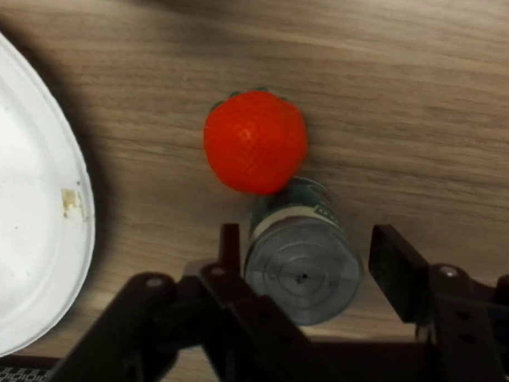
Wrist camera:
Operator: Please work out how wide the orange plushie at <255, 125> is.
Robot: Looks like 4.4 cm.
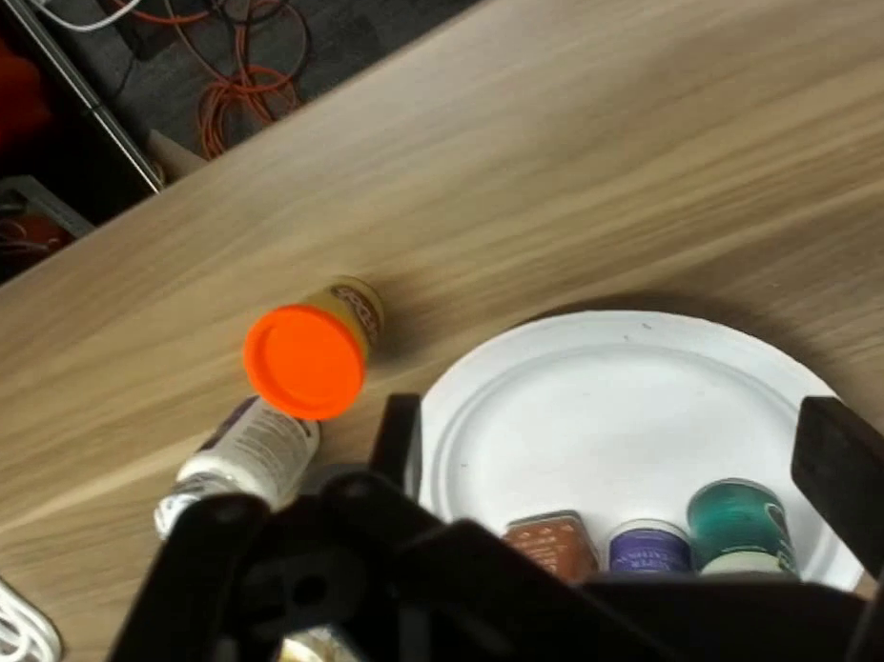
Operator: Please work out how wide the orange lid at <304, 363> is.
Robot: Looks like 5.1 cm.
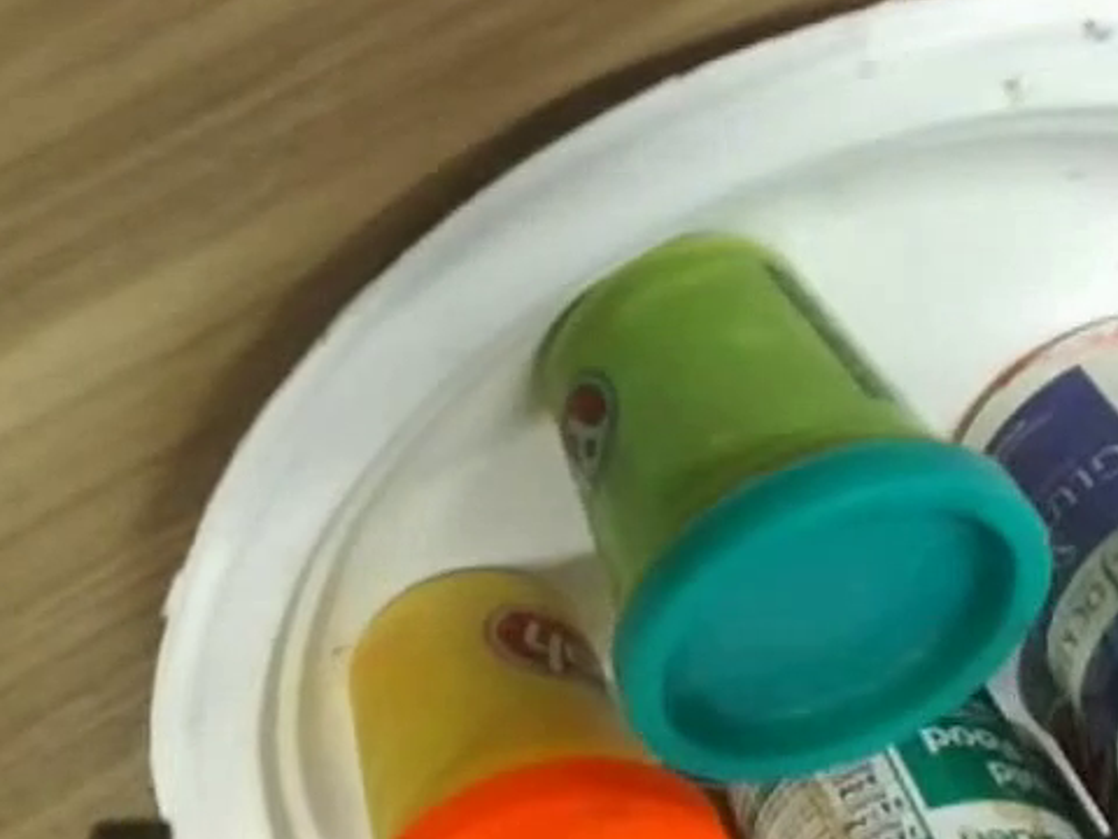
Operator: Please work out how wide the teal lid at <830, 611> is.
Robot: Looks like 4.9 cm.
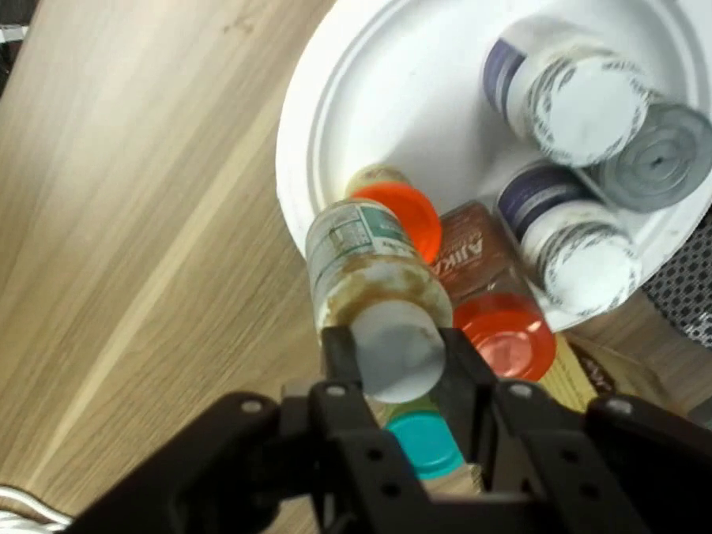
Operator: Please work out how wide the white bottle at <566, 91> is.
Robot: Looks like 4.3 cm.
